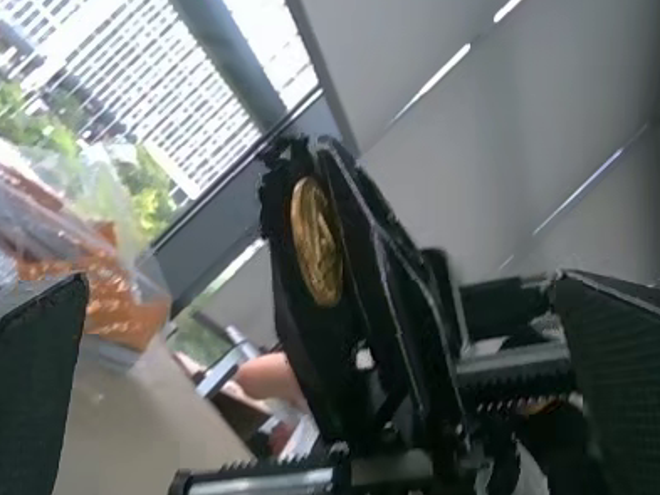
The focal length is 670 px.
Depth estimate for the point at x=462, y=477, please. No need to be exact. 6 in
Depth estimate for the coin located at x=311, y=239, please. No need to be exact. 5 in
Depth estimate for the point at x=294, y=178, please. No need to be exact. 5 in
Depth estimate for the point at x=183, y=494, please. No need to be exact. 6 in
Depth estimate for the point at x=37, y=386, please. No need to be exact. 3 in
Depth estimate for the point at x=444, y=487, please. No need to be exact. 6 in
